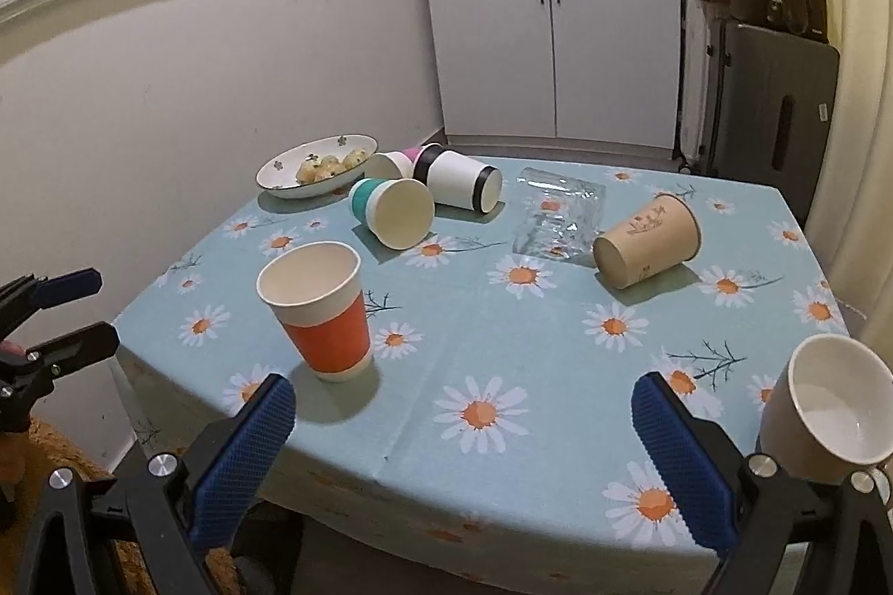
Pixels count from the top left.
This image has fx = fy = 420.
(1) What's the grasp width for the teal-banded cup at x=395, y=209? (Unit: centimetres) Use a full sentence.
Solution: The teal-banded cup at x=395, y=209 has a width of 9.1 centimetres.
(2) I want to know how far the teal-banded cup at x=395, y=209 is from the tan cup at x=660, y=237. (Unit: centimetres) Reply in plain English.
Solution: Straight-line distance, the teal-banded cup at x=395, y=209 to the tan cup at x=660, y=237: 25.9 centimetres.
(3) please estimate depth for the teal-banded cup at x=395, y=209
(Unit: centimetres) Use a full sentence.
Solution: The estimated depth of the teal-banded cup at x=395, y=209 from the camera is 42.5 centimetres.
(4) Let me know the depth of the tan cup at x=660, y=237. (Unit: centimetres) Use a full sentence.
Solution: In camera coordinates, the tan cup at x=660, y=237 has a depth of 33.1 centimetres.
